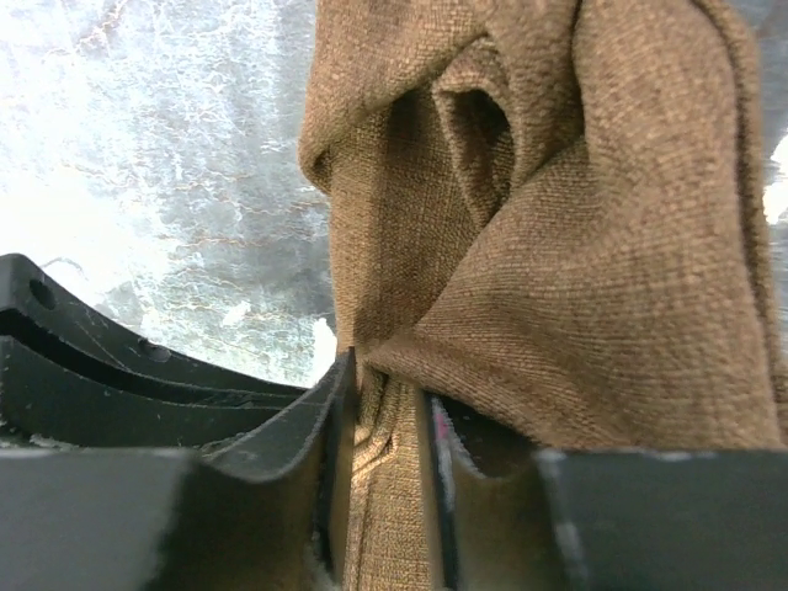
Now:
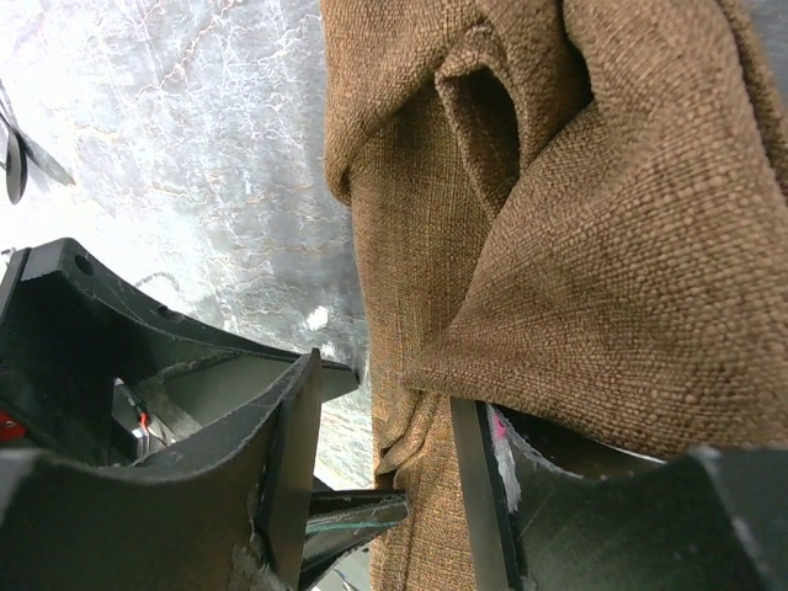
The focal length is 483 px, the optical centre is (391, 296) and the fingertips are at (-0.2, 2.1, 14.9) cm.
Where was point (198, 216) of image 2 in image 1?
[117, 199]
